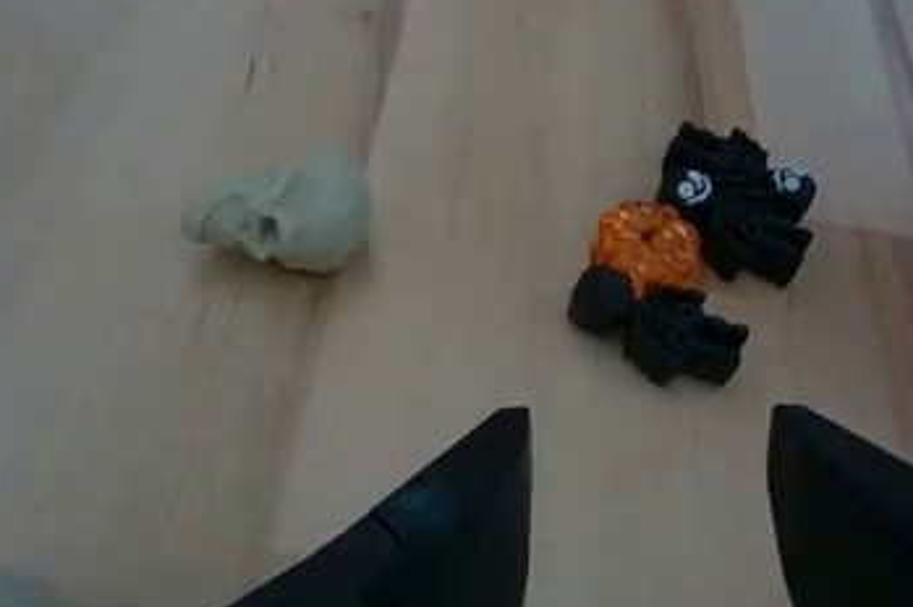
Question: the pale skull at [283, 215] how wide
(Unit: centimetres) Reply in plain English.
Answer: Width-wise, the pale skull at [283, 215] comes in at 1.9cm.

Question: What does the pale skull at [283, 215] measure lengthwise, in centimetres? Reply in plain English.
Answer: The real-world length of the pale skull at [283, 215] comes to approximately 2.9cm.

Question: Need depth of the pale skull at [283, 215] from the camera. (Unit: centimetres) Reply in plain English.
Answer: Looking through the camera, the pale skull at [283, 215] is about 15.6cm away.

